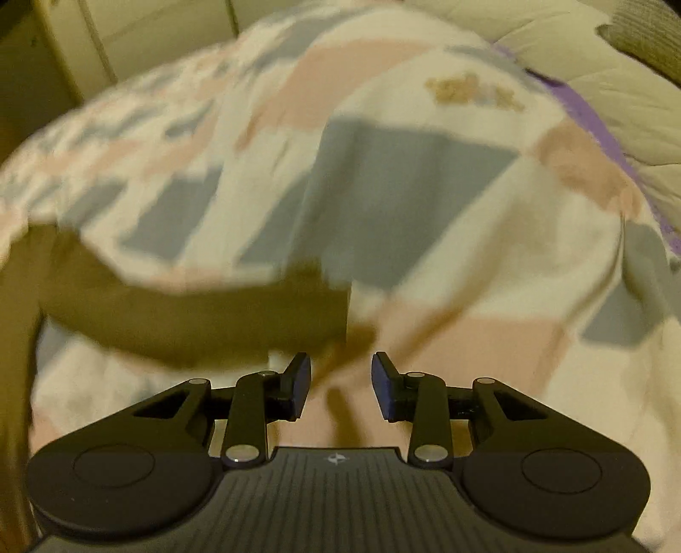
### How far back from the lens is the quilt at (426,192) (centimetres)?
About 17cm

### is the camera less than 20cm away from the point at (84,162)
No

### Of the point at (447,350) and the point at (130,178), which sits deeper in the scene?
The point at (130,178)

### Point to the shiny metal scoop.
Can't see any shiny metal scoop

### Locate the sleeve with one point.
(192,323)

